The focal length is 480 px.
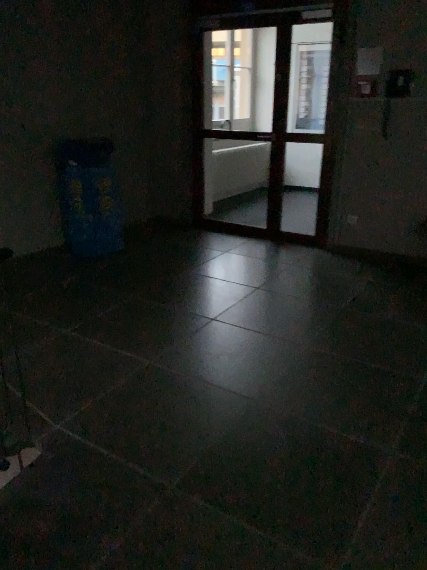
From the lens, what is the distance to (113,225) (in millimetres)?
4484

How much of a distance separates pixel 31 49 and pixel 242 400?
11.3ft

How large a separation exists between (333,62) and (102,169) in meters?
2.29

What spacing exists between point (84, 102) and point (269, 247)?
228cm

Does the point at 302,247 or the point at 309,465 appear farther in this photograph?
the point at 302,247

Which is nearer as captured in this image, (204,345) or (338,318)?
(204,345)

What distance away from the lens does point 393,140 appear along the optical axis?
4.13 meters

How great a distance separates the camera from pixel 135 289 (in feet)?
12.4

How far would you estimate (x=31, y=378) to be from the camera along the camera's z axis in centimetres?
264

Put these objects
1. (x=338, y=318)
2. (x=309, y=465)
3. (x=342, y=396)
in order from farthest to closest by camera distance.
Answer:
(x=338, y=318)
(x=342, y=396)
(x=309, y=465)

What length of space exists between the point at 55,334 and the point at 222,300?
122 cm

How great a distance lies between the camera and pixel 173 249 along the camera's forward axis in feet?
15.6

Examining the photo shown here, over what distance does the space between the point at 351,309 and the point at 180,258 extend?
5.72ft

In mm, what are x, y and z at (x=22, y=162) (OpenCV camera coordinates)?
(-1658, -1011, 4141)

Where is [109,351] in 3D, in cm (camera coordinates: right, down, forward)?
(-63, 44, 287)

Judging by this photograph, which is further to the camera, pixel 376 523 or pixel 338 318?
pixel 338 318

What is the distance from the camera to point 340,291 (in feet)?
12.3

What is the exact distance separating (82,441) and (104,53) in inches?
156

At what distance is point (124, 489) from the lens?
74.2 inches

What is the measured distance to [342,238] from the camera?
470cm

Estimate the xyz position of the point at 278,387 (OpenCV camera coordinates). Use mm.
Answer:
(347, 576, 2520)

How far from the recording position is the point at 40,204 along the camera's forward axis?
174 inches

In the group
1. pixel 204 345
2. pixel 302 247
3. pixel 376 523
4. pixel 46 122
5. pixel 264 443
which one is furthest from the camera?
pixel 302 247
